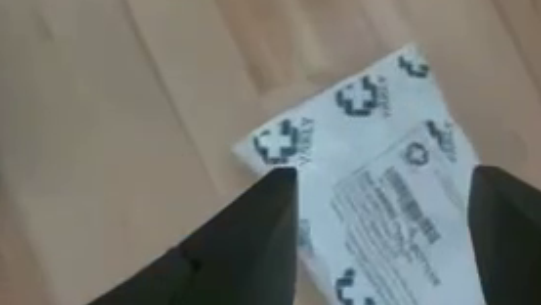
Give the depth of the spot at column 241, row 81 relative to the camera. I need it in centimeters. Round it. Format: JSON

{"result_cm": 36}

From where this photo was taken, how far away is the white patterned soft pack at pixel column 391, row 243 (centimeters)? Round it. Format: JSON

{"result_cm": 31}

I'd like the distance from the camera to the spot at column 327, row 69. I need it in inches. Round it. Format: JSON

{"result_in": 14}

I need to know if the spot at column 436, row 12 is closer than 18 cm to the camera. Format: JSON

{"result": false}

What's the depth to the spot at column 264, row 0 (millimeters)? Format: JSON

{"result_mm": 364}

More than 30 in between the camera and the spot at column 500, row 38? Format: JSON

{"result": false}

